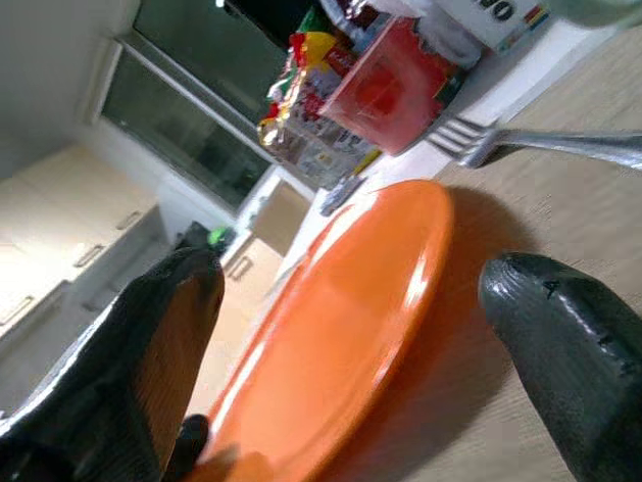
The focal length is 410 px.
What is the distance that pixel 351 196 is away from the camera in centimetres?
45.6

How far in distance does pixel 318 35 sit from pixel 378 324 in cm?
40.3

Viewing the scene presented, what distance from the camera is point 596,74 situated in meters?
0.173

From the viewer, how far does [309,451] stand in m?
0.145

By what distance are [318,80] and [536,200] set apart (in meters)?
0.344

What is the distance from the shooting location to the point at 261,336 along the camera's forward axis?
327mm

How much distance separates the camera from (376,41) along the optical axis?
34.6 centimetres

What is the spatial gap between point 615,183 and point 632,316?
7.6 cm

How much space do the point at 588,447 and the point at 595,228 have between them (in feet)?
0.242

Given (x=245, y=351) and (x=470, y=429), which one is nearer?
(x=470, y=429)

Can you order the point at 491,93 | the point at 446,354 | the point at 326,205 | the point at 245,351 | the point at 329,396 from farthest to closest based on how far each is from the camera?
the point at 326,205 > the point at 245,351 > the point at 491,93 > the point at 329,396 > the point at 446,354

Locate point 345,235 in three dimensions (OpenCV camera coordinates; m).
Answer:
(0.018, -0.004, 0.302)

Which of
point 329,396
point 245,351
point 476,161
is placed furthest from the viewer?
point 245,351

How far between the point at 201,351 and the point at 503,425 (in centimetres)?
7.7

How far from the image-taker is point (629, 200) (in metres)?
0.115

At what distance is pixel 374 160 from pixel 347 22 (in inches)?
5.97

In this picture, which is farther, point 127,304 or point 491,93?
point 491,93

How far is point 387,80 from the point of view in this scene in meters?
0.337

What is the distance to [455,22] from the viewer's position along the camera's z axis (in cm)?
30.1

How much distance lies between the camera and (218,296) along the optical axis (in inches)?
3.86

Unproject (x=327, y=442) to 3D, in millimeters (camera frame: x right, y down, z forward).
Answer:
(2, 68, 138)

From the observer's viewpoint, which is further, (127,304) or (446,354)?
(446,354)

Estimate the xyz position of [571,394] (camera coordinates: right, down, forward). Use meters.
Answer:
(0.042, 0.026, 0.069)
